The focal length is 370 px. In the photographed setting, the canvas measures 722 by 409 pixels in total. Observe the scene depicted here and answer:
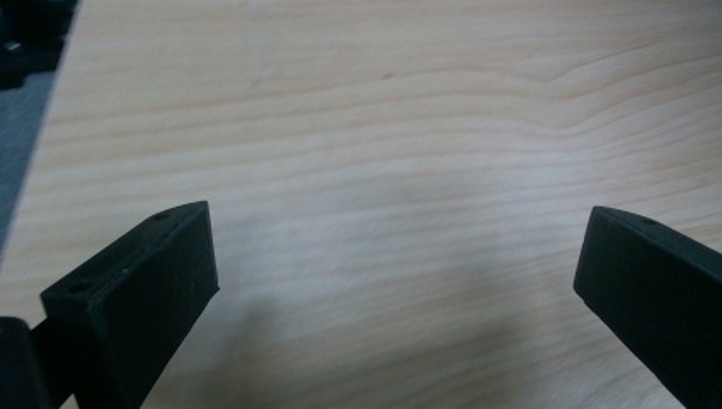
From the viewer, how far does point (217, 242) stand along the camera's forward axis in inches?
4.75

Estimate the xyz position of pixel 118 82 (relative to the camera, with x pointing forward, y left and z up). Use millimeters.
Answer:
(154, 102, 51)

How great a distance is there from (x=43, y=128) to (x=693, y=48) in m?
0.281

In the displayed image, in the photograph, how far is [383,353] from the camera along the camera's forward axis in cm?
10.6

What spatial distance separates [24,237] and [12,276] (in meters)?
0.013

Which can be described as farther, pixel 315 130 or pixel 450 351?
pixel 315 130

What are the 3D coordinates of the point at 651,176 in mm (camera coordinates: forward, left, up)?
(135, -107, 11)

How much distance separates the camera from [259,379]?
4.04 inches

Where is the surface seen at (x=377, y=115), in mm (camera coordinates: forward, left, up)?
(147, -6, 36)

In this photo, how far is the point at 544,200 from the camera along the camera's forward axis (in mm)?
130

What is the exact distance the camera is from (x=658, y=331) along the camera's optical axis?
67 mm

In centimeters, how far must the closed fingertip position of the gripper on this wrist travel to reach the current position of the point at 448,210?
2.5

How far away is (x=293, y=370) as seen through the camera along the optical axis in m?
0.104

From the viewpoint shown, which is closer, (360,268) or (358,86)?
(360,268)

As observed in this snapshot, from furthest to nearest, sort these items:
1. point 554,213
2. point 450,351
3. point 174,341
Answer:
point 554,213, point 450,351, point 174,341

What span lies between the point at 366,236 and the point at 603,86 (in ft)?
0.401

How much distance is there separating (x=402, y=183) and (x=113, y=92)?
0.409ft

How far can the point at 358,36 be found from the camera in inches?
6.60

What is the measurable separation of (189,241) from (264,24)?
0.132 m

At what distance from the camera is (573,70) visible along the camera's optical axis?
0.159 meters

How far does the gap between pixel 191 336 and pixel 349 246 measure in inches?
2.13

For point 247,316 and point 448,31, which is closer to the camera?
point 247,316

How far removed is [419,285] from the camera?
11.5cm

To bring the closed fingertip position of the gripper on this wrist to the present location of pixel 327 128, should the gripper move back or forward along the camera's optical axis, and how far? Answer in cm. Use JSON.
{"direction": "forward", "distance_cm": 3.0}

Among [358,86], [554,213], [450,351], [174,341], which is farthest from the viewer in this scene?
[358,86]

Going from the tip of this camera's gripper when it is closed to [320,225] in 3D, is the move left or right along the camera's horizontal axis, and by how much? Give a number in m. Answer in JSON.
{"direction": "left", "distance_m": 0.023}

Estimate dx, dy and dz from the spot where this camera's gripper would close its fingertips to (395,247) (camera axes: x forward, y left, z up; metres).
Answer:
(0.007, -0.002, -0.007)
